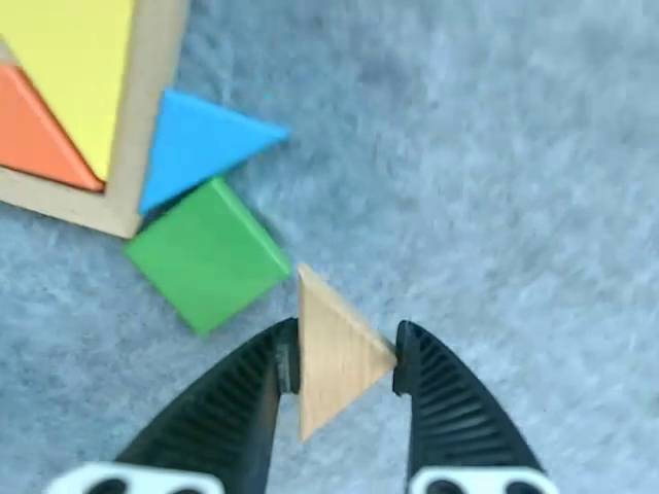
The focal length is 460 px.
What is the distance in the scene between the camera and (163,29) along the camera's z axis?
0.382 feet

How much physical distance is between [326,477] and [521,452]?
4.35 inches

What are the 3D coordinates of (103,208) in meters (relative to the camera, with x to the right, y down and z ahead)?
(-0.067, -0.011, 0.130)

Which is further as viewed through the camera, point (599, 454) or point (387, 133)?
point (599, 454)

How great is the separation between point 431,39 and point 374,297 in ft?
0.26

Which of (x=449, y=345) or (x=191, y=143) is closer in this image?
(x=191, y=143)

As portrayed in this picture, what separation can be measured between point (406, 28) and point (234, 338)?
0.11 m

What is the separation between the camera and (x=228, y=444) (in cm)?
8.2

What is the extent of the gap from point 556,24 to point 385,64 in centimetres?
4.7

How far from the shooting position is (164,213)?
13.7cm

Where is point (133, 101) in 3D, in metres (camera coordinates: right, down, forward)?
(-0.054, -0.038, 0.121)

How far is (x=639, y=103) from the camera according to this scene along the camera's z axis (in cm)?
13.5

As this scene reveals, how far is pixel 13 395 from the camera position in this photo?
0.515 ft

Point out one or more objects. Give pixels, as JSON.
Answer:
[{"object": "wooden triangle", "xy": [327, 330]}]

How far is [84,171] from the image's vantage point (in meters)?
0.13

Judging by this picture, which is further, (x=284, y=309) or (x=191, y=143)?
(x=284, y=309)

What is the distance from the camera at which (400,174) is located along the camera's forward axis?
139 mm

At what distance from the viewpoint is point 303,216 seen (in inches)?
5.60
